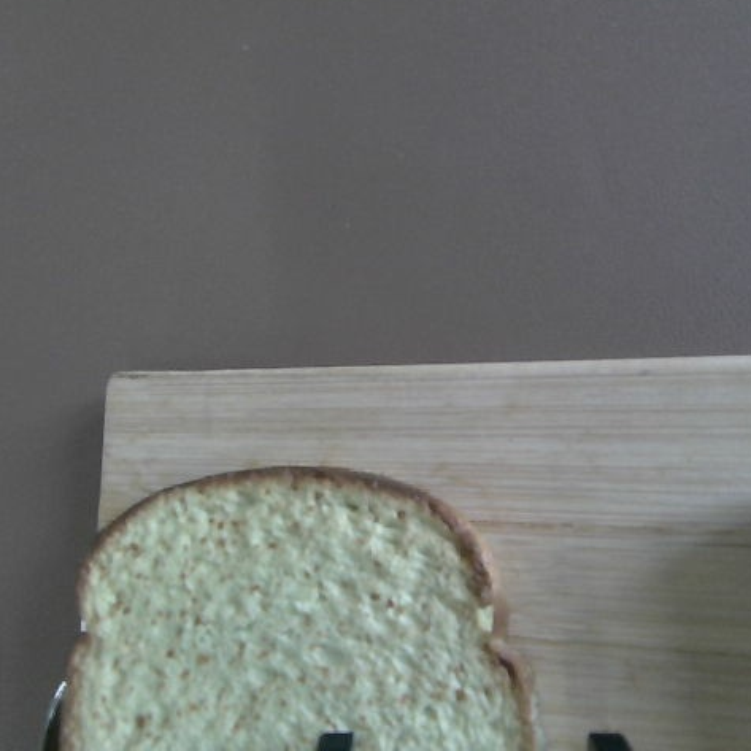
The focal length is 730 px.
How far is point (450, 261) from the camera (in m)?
0.206
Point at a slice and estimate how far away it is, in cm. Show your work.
Location: (269, 608)
Opposite edges: (81, 609), (500, 609)
Size in pixels = 500 - 81 = 419 px
Actual size ≈ 10.3 cm
Depth = focal length * actual size / size in pixels = 730 * 10.3 / 419 = 17.9 cm
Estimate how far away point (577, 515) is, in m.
0.173
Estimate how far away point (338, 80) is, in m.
0.223
